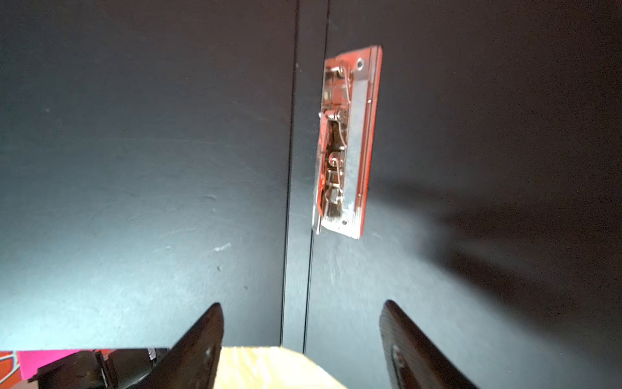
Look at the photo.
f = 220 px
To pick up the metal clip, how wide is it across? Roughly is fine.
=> 3 cm.
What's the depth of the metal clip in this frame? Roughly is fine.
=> 13 cm.
